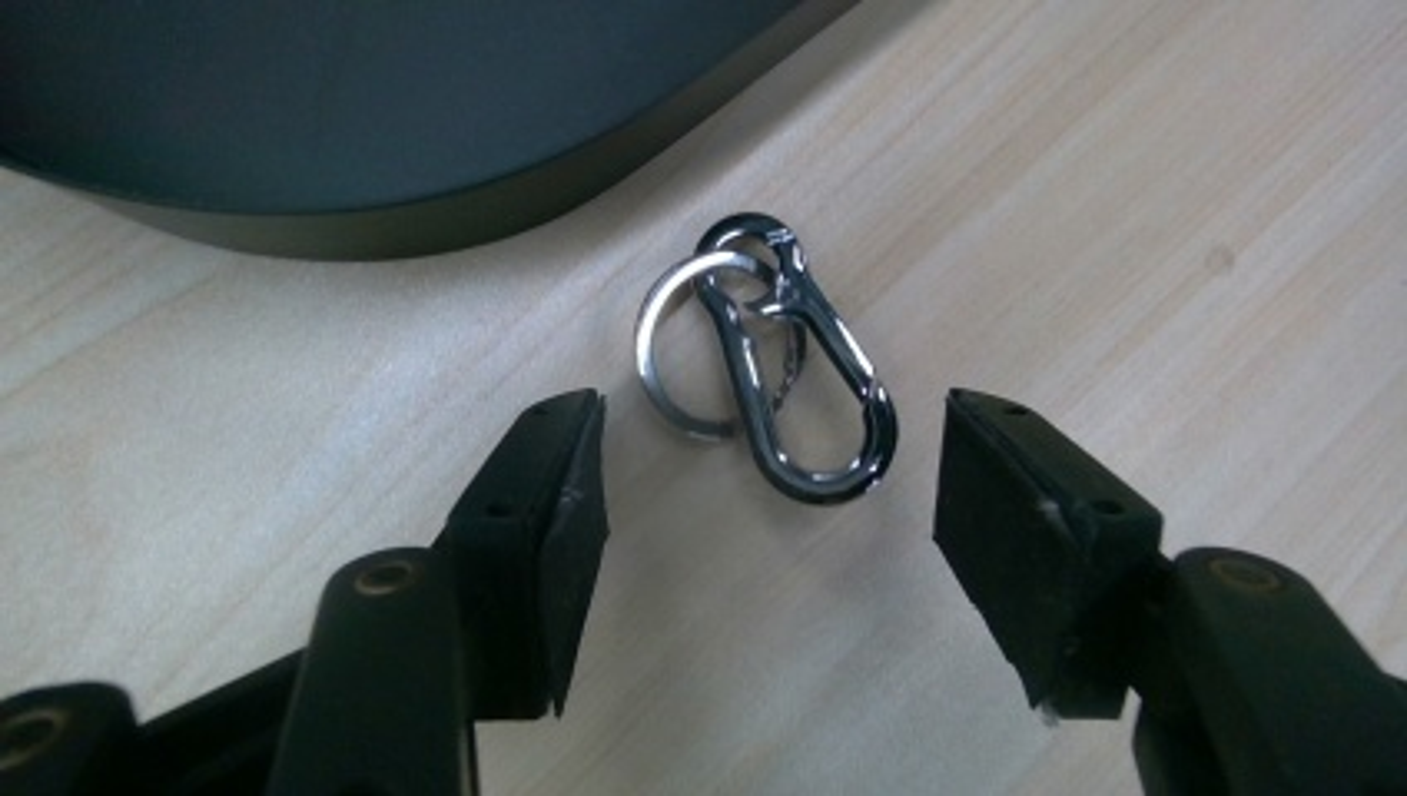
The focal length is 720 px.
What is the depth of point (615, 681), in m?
0.119
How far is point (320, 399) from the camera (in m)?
0.112
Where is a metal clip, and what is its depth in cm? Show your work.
Pixel: (794, 306)
Opposite edges: (689, 260), (833, 502)
Size in pixels = √((833 - 689)² + (502 - 260)²) = 282 px
Actual size ≈ 4.5 cm
Distance = focal length × actual size / size in pixels = 720 × 4.5 / 282 = 11.5 cm
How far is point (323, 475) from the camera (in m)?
0.112
